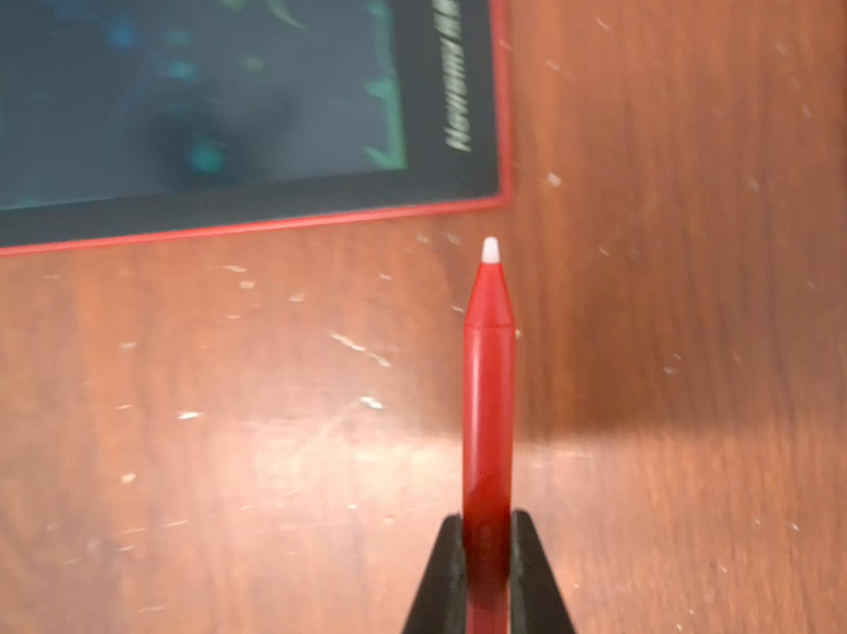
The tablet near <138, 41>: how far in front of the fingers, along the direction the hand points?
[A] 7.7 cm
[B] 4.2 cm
A
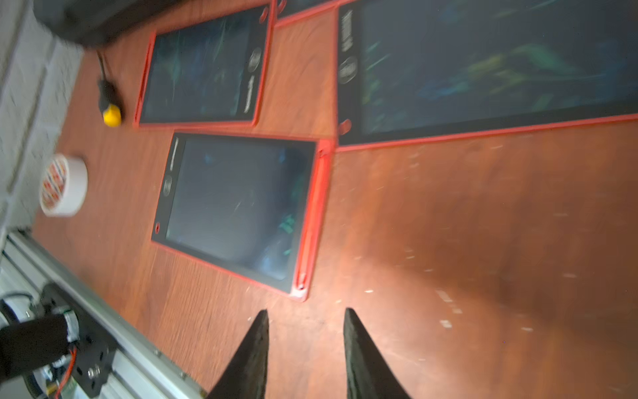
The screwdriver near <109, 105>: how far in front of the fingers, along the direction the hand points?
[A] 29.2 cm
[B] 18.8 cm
A
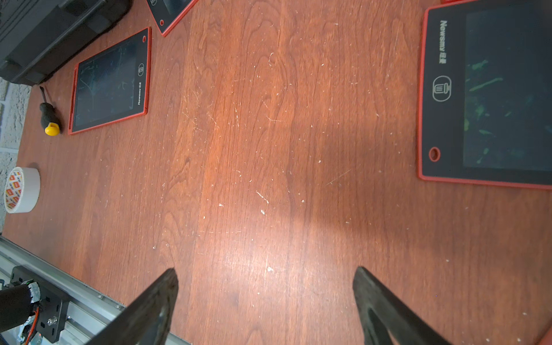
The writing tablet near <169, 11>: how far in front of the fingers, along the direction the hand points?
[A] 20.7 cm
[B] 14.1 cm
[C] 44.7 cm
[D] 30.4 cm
D
